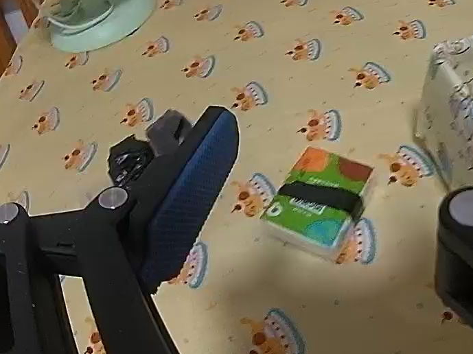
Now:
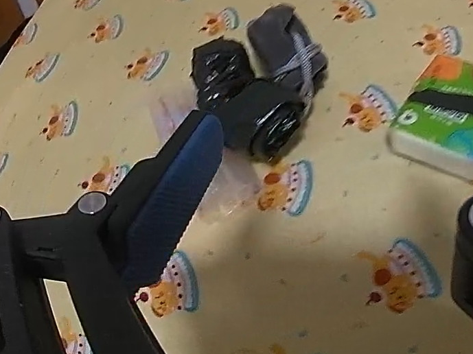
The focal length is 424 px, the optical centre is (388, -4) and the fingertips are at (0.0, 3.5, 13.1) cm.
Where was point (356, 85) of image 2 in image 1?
[245, 173]
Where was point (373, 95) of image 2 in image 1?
[258, 182]
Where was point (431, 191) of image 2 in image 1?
[299, 270]
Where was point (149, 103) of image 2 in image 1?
[81, 195]
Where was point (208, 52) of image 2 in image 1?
[120, 152]
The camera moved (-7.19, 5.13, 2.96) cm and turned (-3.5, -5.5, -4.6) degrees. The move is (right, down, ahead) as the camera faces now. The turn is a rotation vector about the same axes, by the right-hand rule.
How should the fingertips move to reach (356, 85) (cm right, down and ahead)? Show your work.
Match in image 1: (245, 173)
Lens distortion: too large to triangulate
Estimated depth ≈ 28.8 cm
Right of the camera = (x − centre x) × depth / focal length = (356 − 388) × 28.8 / 424 = -2.2 cm
Down from the camera = (y − centre y) × depth / focal length = (85 − (-4)) × 28.8 / 424 = 6.0 cm
Offset = (right, down, depth) − fingertips = (-2.2, 6.0, 28.8) − (0.0, 3.5, 13.1) = (-2.2, 2.5, 15.7) cm
Between the fingers? no
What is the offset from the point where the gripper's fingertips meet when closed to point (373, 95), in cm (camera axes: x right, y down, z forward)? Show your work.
Match in image 1: (258, 182)
Lens distortion: too large to triangulate
Estimated depth ≈ 28.1 cm
Right of the camera = (x − centre x) × depth / focal length = (373 − 388) × 28.1 / 424 = -1.0 cm
Down from the camera = (y − centre y) × depth / focal length = (95 − (-4)) × 28.1 / 424 = 6.6 cm
Offset = (right, down, depth) − fingertips = (-1.0, 6.6, 28.1) − (0.0, 3.5, 13.1) = (-1.0, 3.1, 15.0) cm
Between the fingers? no
